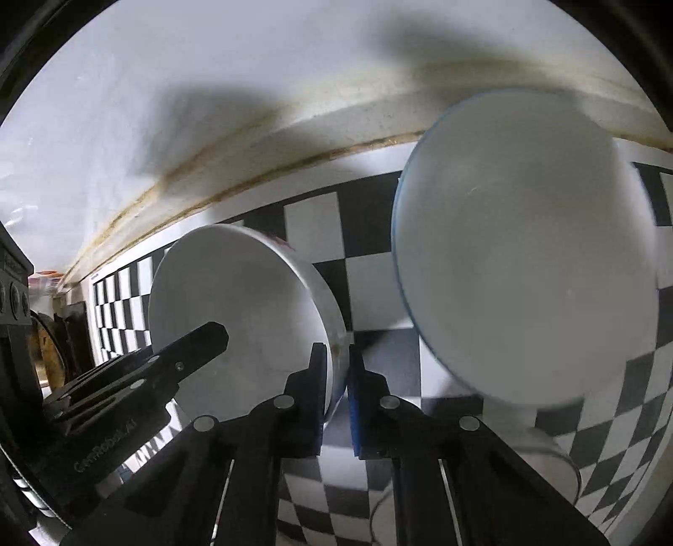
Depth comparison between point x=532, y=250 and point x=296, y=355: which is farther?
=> point x=296, y=355
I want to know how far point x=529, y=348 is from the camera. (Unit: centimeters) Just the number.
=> 9.6
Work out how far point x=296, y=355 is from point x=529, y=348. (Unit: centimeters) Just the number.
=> 13.8
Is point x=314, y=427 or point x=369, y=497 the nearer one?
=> point x=314, y=427
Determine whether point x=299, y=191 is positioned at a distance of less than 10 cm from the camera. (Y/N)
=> N
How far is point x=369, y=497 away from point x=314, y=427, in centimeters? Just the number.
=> 16.3
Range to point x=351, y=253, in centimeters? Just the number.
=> 15.7
